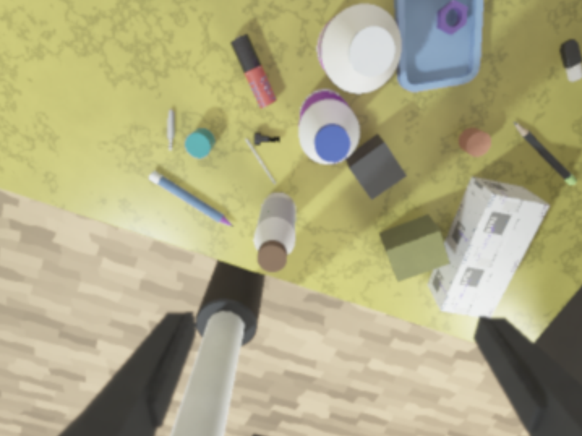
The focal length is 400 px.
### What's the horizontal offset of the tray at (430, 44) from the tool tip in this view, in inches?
About 4.9 in right.

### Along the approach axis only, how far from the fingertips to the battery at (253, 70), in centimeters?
Approx. 37.1 cm.

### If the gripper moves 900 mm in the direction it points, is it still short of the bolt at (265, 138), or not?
No

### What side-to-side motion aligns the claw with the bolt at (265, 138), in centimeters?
5.3 cm left.

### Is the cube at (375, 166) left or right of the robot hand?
I'd say right.

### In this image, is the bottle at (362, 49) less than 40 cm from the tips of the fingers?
Yes

